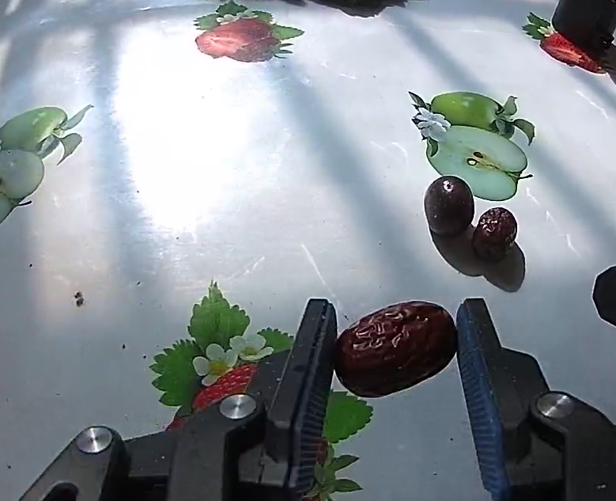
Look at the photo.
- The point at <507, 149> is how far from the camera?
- About 25.4 centimetres.
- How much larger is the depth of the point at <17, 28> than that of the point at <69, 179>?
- About 8.9 centimetres.
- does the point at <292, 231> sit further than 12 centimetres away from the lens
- Yes.
